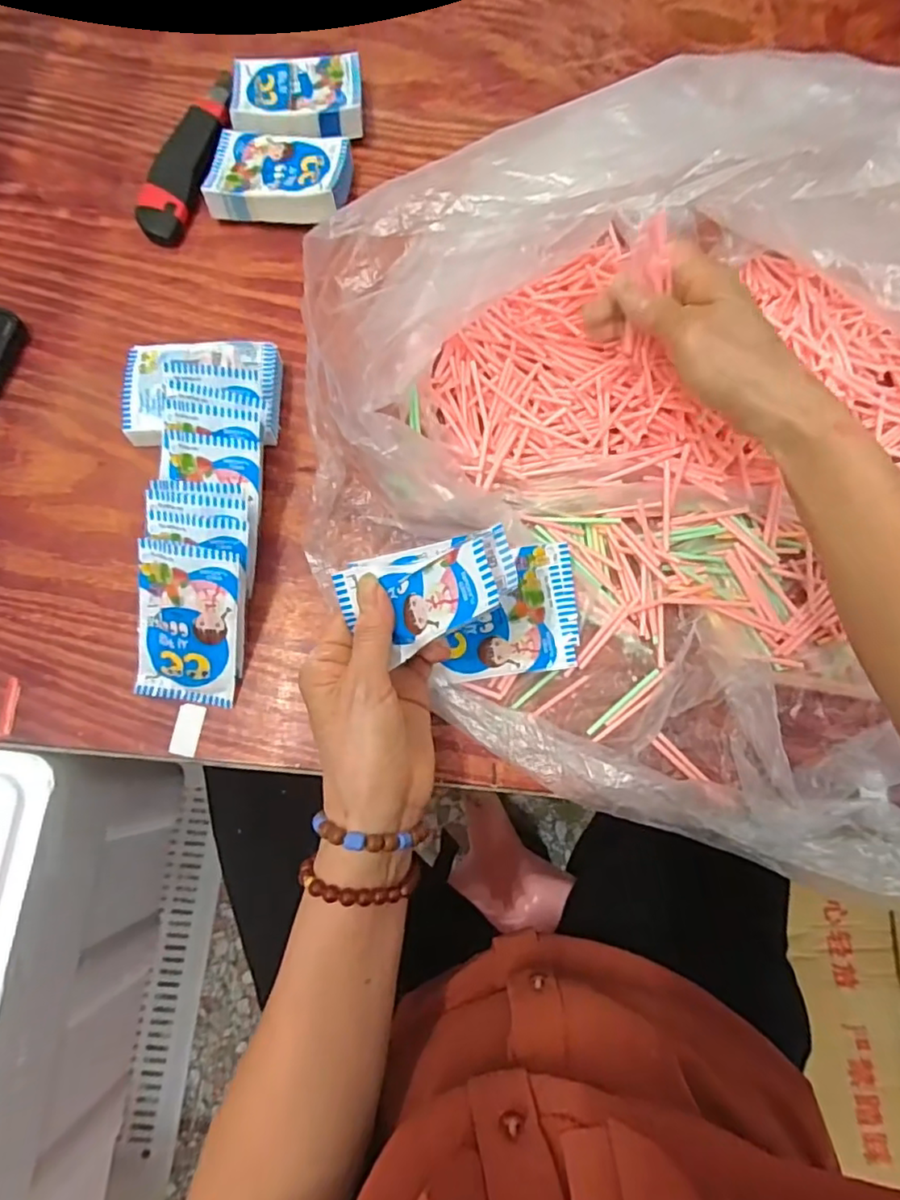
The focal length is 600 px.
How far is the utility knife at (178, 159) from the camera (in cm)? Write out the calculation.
Opposite edges: (227, 70), (154, 244)
Real size across the line of sight ≈ 15.7 cm
Apparent size = √((227 − 154)² + (244 − 70)²) = 189 px
Depth = focal length × real size / apparent size = 600 × 15.7 / 189 = 49.8 cm
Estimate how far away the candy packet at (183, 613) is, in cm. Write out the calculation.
Opposite edges: (192, 544), (187, 703)
Real size across the line of sight ≈ 10.2 cm
Apparent size = √((192 − 187)² + (703 − 544)²) = 159 px
Depth = focal length × real size / apparent size = 600 × 10.2 / 159 = 38.5 cm
